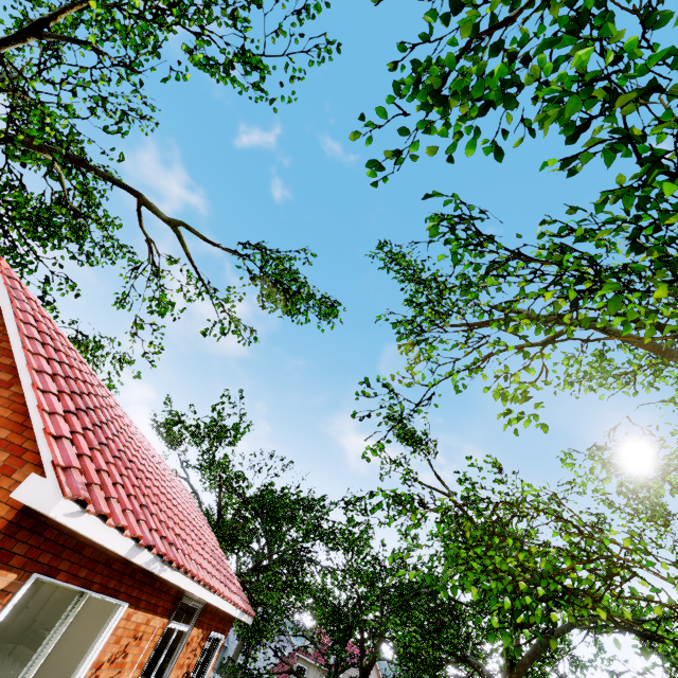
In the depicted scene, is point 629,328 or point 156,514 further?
point 156,514

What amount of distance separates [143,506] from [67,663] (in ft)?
14.9

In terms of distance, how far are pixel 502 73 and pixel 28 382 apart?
22.9 feet

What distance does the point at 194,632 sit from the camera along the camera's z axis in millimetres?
10133

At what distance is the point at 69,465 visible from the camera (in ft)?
14.5

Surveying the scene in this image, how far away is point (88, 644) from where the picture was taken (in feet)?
25.5

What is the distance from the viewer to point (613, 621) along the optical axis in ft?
14.0

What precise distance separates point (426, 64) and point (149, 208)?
10.3m

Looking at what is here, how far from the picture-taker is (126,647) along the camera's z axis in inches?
278

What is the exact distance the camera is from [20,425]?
500 centimetres

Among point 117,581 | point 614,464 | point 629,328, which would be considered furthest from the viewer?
point 614,464

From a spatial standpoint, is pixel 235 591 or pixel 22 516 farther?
pixel 235 591

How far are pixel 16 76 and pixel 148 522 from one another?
1352 centimetres

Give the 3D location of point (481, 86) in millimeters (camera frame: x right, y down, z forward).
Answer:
(941, -1668, 2238)

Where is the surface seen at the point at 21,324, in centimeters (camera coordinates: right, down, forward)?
(-569, -26, 608)

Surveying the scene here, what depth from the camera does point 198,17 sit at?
23.2 ft

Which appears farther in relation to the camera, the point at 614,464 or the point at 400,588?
the point at 614,464

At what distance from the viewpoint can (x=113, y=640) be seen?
21.7 ft

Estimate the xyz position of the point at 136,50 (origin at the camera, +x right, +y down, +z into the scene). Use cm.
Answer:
(-405, -576, 676)

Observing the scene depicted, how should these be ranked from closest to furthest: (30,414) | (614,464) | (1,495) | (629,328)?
1. (629,328)
2. (1,495)
3. (30,414)
4. (614,464)

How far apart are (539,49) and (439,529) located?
5.86 metres

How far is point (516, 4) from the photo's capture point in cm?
273

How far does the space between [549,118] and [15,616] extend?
47.7 feet
